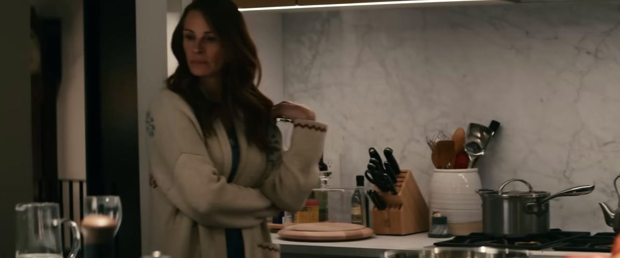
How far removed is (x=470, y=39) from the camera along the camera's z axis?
3.72 m

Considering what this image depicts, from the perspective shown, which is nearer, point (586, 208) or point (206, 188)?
point (206, 188)

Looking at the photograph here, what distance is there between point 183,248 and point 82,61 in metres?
1.00

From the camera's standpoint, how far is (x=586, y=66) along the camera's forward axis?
3553 mm

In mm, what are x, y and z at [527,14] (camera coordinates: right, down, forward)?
(790, -416, 3628)

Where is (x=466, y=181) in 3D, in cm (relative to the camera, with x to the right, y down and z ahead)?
(56, 19, 357)

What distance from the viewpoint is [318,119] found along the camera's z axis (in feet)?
13.1

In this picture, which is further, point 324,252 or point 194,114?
point 324,252

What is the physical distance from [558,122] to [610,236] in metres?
0.47

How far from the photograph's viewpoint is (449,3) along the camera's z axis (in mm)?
3461

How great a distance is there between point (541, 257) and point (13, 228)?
1.96m

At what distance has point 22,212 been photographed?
2166mm

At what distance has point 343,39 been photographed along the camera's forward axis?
3935 millimetres

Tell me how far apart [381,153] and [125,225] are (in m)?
1.00

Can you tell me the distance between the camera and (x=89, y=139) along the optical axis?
3.58m

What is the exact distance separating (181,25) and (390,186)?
3.36 ft

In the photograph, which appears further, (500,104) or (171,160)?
(500,104)

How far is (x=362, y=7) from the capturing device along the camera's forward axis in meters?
3.74

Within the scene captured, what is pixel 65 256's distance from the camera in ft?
12.4

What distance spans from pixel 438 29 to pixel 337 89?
1.54ft

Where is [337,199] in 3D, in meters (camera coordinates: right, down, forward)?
(0.11, 0.27, 3.86)
